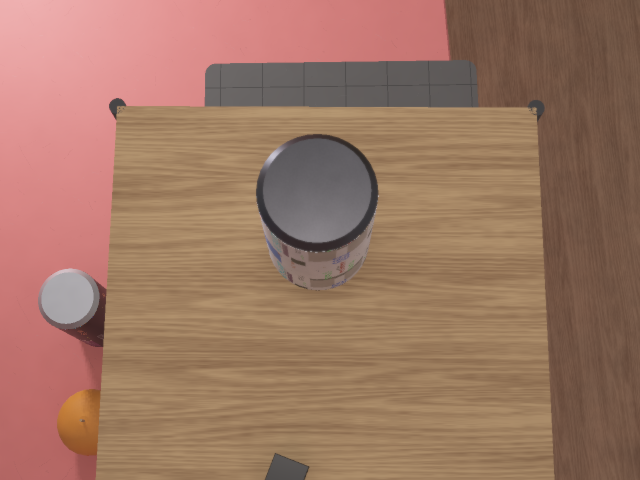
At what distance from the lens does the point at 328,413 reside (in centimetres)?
61.0

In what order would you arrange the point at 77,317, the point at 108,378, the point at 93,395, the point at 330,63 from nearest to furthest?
the point at 108,378
the point at 77,317
the point at 93,395
the point at 330,63

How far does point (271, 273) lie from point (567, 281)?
127.7cm

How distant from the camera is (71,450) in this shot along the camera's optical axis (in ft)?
2.949

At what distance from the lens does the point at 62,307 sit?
2.719 ft

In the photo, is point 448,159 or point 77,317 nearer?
point 448,159

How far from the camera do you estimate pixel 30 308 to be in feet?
3.164

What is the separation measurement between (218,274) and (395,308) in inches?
4.61

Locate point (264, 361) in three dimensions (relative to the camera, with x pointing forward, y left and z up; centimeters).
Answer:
(61.7, 3.5, -7.8)

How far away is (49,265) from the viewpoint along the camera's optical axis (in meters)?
0.974

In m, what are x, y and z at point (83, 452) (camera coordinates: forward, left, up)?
(0.892, 0.218, -0.196)

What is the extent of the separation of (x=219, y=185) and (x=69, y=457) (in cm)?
41.5

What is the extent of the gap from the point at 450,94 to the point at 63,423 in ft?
1.667

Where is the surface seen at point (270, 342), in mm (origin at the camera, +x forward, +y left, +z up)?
(620, 32, -66)

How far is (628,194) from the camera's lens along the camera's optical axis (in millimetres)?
1845

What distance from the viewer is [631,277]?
1.808 m

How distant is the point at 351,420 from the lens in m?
0.609

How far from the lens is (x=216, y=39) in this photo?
1.031m

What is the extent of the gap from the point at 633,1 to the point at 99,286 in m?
1.459

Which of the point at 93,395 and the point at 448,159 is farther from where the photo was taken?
the point at 93,395

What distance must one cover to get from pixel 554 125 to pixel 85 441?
1266 millimetres

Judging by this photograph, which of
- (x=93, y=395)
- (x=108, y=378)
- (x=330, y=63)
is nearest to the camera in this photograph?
(x=108, y=378)

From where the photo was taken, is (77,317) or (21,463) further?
(21,463)
